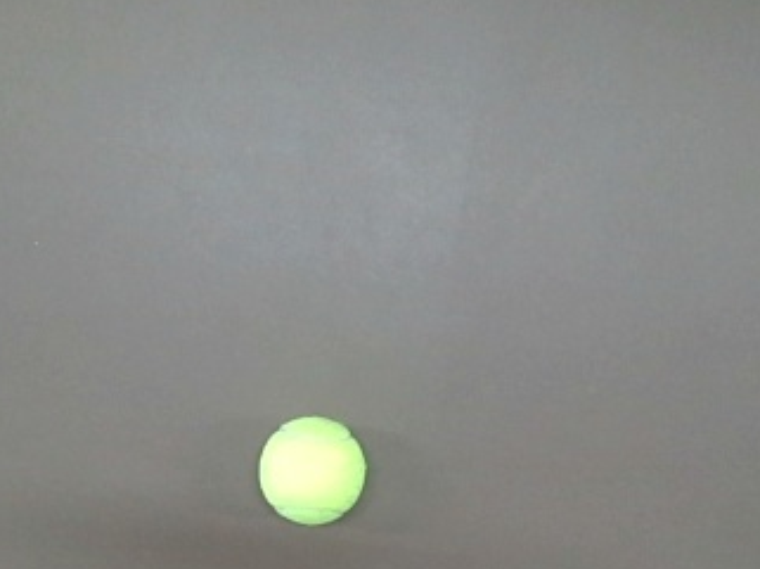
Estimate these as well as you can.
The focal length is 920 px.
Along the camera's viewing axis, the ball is 54.8cm out.
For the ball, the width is 6.6cm.
